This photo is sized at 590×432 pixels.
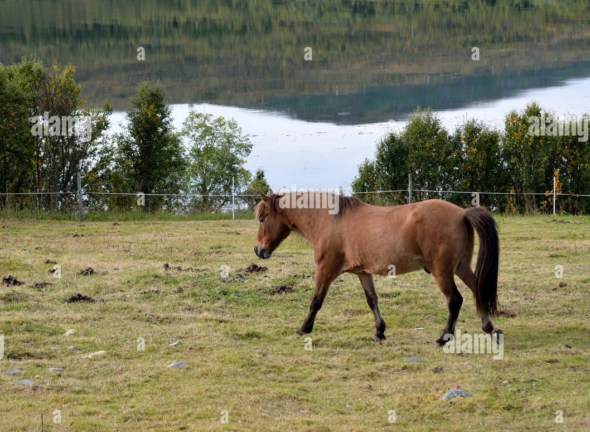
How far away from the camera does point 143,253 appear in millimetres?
16780

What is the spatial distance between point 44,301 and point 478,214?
7.36m

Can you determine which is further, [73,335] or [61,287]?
[61,287]

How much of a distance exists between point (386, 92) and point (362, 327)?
2462 inches

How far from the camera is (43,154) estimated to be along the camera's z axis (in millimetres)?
32893

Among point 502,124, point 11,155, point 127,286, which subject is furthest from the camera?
point 502,124

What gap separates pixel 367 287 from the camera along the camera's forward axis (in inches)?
404

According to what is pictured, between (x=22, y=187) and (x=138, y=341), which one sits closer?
(x=138, y=341)

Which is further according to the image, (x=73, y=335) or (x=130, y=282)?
(x=130, y=282)

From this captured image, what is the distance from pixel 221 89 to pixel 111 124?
27.9 meters

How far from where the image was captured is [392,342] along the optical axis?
983 centimetres

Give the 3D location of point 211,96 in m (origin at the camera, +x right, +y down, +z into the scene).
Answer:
(-8.37, -12.01, 72.72)

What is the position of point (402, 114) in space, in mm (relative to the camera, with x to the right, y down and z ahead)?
(9284, -8797, 62238)

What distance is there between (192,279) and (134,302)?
1.63 metres

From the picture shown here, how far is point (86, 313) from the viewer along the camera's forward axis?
1148cm

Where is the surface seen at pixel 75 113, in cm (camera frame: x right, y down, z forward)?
(-1011, -470, 3339)

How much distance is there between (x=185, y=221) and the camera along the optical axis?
24.0 meters

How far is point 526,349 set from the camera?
362 inches

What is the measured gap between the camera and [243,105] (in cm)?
6988

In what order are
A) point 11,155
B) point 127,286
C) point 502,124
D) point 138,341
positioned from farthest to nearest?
point 502,124 → point 11,155 → point 127,286 → point 138,341

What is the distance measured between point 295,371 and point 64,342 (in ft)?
11.3

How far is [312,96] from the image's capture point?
238 ft

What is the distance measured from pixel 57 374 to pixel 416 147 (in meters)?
27.5
